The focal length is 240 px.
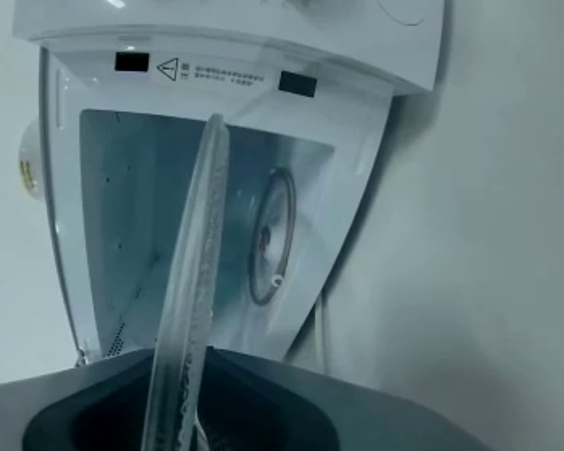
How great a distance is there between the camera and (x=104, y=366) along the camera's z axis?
64 millimetres

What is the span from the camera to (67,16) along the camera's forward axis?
6.3cm

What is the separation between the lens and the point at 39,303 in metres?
0.42

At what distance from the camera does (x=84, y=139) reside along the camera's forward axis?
123mm

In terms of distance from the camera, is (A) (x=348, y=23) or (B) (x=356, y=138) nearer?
(A) (x=348, y=23)

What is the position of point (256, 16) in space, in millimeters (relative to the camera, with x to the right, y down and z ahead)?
(-5, -89, 88)

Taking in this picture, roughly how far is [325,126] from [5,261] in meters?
0.75

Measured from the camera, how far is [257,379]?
0.248 ft

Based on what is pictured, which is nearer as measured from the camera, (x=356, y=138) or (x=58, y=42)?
(x=58, y=42)

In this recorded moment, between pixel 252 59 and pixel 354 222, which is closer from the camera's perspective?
pixel 252 59

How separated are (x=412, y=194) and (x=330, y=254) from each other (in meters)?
0.07

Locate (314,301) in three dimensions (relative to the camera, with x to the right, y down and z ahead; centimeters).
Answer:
(3.1, 6.8, 22.6)

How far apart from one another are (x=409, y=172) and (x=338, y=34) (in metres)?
0.10

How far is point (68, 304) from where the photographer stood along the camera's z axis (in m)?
0.17

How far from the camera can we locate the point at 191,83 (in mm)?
122

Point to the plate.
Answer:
(183, 314)

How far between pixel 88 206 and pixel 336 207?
0.19 meters

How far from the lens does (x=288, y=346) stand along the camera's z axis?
0.25m
